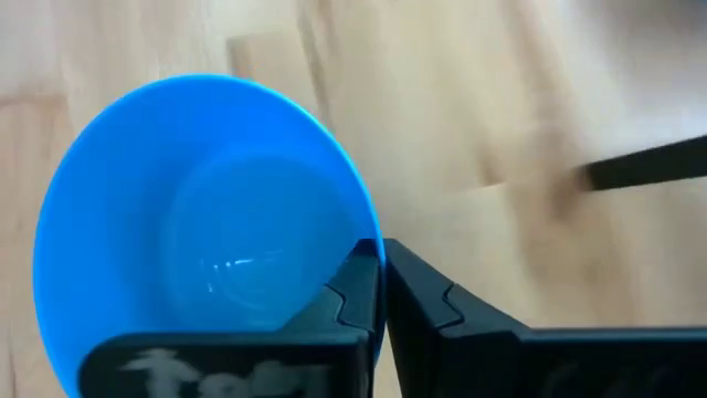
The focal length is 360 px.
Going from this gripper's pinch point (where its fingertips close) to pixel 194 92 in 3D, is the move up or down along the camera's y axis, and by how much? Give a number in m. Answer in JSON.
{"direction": "up", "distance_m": 0.051}

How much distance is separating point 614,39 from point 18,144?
1.112 ft

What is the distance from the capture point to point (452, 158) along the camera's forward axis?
19.9cm

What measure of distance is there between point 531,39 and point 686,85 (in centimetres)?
9.7

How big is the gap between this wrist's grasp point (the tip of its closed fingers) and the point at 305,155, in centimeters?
4.9

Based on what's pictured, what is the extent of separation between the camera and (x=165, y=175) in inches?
5.17

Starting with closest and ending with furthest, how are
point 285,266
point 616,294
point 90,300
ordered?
point 90,300 < point 285,266 < point 616,294

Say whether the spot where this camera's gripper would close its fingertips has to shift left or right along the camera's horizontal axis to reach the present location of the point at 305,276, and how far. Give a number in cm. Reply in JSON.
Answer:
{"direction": "left", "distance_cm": 2.8}

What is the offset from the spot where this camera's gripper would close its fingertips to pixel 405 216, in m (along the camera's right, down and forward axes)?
(0.019, -0.009, 0.084)

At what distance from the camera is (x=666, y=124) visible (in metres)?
0.21

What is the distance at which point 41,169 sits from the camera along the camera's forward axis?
0.18 metres

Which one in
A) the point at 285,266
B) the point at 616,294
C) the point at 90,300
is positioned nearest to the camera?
the point at 90,300

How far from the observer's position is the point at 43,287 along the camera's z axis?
0.10 metres

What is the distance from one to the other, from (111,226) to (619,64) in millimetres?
272

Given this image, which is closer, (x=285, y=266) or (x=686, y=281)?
(x=285, y=266)

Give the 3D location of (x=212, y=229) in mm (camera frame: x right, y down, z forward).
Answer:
(-54, 12, 140)

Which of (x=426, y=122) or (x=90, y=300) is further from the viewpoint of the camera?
(x=426, y=122)

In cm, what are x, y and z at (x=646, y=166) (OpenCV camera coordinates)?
(13.0, -1.4, 15.7)

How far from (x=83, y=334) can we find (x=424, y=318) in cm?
10.2

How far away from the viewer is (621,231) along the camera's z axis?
0.20 m

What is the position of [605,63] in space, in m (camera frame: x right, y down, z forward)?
(0.150, -0.079, 0.210)

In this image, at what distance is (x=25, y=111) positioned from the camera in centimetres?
18.8

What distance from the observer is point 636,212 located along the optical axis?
0.660ft

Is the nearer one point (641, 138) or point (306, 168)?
point (306, 168)

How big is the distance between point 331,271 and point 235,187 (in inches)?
1.93

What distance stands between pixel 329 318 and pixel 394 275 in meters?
0.03

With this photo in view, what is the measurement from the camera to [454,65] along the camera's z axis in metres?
0.20
